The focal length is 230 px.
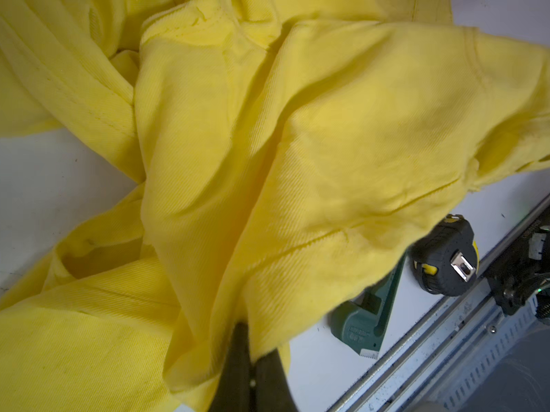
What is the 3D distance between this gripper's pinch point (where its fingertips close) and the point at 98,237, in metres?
0.132

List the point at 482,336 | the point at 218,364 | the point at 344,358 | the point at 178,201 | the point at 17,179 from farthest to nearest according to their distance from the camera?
the point at 482,336 > the point at 344,358 > the point at 17,179 > the point at 178,201 > the point at 218,364

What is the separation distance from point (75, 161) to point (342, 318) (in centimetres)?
26.4

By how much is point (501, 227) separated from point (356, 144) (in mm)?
306

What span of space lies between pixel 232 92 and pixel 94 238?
13.7cm

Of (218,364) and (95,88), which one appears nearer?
(218,364)

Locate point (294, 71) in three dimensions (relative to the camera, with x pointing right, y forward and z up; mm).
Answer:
(14, 176, 95)

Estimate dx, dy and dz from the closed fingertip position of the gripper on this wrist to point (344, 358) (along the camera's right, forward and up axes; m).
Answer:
(0.083, 0.163, -0.104)

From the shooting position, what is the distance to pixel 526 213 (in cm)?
35.3

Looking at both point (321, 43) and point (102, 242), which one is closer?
point (102, 242)

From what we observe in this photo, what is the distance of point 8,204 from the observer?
0.146m

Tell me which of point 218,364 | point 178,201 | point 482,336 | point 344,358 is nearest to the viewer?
point 218,364

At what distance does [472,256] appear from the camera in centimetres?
27.7

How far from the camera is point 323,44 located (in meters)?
0.183

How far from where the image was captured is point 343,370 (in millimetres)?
258

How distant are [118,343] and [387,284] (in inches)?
9.78

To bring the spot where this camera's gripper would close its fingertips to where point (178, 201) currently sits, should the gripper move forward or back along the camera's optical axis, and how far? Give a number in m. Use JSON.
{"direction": "forward", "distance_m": 0.032}

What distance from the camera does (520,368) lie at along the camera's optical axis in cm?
35.2

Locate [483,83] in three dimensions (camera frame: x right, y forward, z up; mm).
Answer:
(147, 179, 82)

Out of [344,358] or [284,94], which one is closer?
[284,94]

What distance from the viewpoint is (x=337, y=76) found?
0.177 metres

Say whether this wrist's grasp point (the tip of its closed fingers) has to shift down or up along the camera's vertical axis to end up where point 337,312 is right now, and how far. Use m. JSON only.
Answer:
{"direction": "down", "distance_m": 0.051}

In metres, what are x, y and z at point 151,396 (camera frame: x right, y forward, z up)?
(-0.094, 0.166, -0.135)

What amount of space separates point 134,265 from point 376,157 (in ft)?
0.586

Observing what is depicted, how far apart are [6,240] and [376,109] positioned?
277 mm

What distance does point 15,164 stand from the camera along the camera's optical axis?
14.7 cm

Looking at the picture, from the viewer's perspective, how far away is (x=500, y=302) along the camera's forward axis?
1.107 ft
